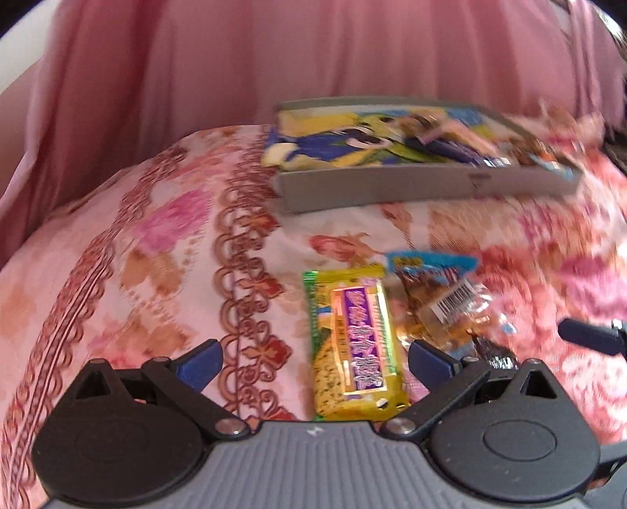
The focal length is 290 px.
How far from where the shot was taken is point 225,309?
0.647 feet

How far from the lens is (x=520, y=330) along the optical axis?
0.181m

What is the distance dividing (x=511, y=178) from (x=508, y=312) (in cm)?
12.6

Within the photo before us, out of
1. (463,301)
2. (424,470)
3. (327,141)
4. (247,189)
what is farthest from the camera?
(327,141)

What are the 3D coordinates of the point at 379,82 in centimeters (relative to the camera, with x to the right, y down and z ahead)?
(13.1, -39.5, 50.0)

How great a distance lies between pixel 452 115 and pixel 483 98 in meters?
0.250

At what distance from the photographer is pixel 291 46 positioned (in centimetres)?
43.4

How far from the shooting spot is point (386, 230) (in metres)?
0.217

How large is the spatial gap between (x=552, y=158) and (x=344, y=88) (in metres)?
0.425

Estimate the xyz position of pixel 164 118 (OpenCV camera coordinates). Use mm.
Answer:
(-274, -277, 420)

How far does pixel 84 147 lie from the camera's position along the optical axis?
1.108 feet

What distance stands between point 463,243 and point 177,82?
48.7 centimetres

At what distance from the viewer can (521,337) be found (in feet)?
0.577

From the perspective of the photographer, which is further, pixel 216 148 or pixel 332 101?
pixel 332 101

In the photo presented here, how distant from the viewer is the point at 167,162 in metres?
0.374

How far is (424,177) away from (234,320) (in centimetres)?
18.2

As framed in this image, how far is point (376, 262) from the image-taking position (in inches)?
8.25

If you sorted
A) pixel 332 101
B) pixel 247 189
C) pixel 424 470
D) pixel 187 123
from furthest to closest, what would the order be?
pixel 187 123 → pixel 332 101 → pixel 247 189 → pixel 424 470

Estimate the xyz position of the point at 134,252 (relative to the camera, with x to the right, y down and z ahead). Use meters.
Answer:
(-0.157, -0.017, 0.216)

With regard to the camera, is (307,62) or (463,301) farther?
(307,62)

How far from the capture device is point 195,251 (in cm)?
20.6

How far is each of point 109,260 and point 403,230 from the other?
27.5 cm

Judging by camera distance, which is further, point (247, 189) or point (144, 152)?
point (144, 152)
